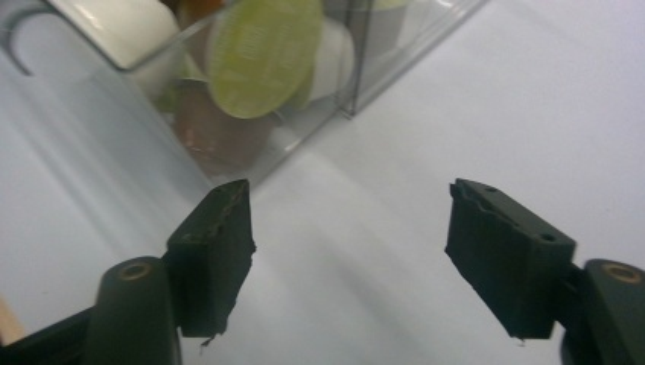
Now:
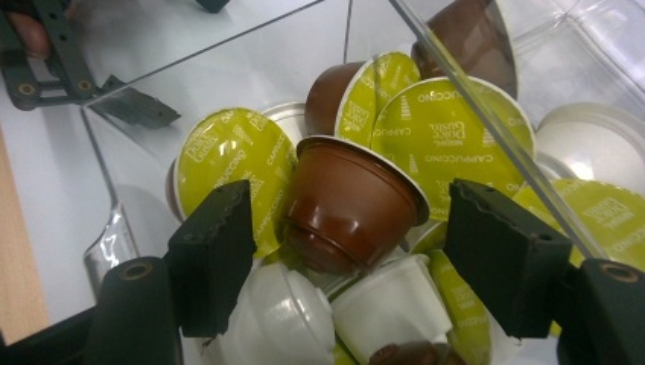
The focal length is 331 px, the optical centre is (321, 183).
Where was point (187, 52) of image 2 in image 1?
out of view
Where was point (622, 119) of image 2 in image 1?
out of view
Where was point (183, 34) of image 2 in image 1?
out of view
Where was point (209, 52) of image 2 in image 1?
out of view
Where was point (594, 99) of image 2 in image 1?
out of view
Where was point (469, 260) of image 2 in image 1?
on the gripper
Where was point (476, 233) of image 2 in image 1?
on the gripper
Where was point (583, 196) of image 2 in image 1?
out of view
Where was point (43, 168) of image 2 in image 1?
out of view
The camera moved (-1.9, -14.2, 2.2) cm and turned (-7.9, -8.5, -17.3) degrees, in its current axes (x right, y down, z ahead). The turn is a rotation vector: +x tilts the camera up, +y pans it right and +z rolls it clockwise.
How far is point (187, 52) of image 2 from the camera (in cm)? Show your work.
Match in image 1: out of view, so can't triangulate
Depth by eye ~ 22.8 cm
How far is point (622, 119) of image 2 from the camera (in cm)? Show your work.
Match in image 1: out of view, so can't triangulate
Depth by eye ~ 11.8 cm
